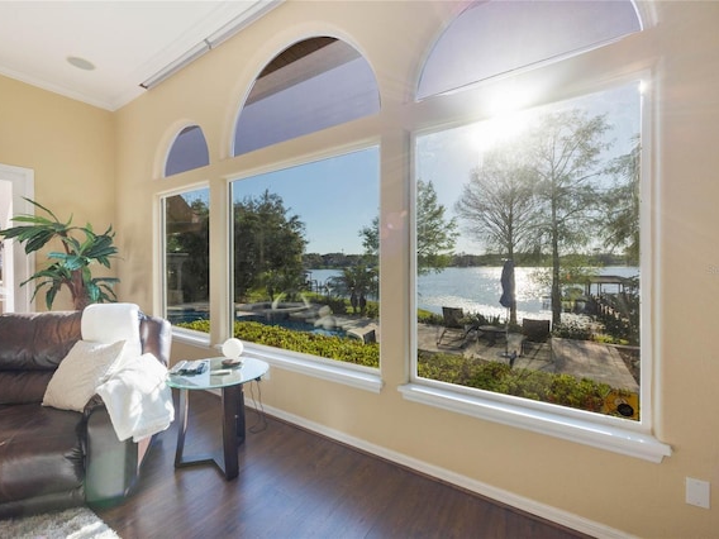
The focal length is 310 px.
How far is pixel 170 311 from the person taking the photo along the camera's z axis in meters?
3.88

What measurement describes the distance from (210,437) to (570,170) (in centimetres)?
300

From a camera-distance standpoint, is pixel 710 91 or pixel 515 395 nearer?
pixel 710 91

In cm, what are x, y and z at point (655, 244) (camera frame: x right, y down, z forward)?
(137, -11, 151)

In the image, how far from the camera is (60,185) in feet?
12.7

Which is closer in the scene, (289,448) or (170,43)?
(289,448)

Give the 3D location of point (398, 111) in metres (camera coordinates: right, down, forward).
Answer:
(0.25, -1.07, 2.13)

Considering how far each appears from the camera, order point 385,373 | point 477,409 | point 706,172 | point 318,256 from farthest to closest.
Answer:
point 318,256 → point 385,373 → point 477,409 → point 706,172

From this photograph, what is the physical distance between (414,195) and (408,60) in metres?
0.89

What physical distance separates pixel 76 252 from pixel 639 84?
5.10 meters

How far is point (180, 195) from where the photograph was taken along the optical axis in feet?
12.2

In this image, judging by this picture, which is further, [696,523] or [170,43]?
[170,43]

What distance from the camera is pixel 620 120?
1.65m

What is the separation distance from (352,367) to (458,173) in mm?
1608

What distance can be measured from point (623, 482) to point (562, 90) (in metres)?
1.97

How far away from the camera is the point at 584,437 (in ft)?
5.21

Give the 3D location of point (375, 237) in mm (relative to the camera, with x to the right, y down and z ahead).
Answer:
(112, -244, 2376)

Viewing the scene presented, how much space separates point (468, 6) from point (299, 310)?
251cm

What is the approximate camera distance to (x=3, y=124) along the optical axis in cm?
342

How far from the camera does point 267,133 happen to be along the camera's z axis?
287 centimetres

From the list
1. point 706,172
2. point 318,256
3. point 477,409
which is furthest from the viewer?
point 318,256

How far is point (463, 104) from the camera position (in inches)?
75.4

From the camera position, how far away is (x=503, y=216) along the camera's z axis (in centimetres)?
194
